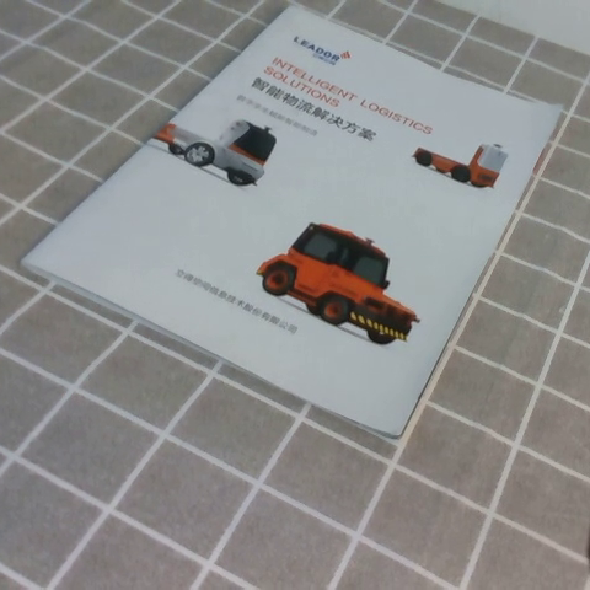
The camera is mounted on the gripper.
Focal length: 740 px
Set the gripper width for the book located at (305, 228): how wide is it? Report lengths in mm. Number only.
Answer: 215
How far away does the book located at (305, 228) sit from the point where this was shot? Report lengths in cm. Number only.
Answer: 43.0
